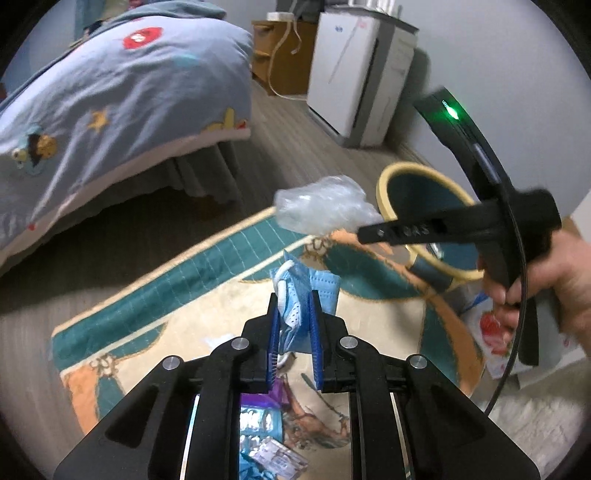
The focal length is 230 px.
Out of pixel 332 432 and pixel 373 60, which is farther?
pixel 373 60

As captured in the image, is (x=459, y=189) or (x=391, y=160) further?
(x=391, y=160)

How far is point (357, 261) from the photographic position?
0.290m

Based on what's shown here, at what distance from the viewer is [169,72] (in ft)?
0.749

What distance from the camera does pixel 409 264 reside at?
0.915 feet

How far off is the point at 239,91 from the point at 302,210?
248mm

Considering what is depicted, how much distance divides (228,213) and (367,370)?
0.603 m

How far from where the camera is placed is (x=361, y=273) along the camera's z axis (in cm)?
28.1

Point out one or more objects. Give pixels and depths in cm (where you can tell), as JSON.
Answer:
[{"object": "blue quilt", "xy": [110, 92]}, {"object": "white appliance", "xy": [354, 74], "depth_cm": 62.8}, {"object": "wooden cabinet", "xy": [284, 48], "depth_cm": 89.5}, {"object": "patterned rug", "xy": [184, 295], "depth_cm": 23.8}, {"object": "blue face mask", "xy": [314, 286]}]

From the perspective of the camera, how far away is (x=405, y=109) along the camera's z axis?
785 millimetres

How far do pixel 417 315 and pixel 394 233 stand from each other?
0.175m

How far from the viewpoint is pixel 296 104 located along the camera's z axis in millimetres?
1105

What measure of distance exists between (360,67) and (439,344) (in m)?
0.823

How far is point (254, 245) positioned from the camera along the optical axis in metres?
0.286

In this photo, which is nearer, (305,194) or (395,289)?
(305,194)

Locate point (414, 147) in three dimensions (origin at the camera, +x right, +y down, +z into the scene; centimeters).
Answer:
(51.5, -41.9, 83.0)

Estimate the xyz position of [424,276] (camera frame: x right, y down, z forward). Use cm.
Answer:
(17.6, 4.4, 27.3)

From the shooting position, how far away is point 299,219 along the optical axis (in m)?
0.209
